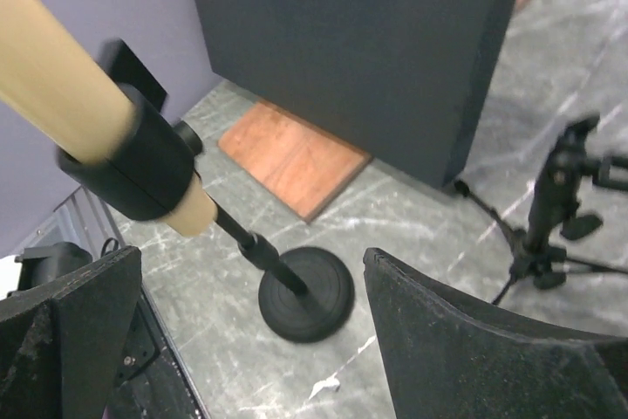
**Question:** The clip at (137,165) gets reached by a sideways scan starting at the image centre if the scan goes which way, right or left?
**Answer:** left

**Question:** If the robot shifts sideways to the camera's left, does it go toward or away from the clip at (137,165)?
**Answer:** toward

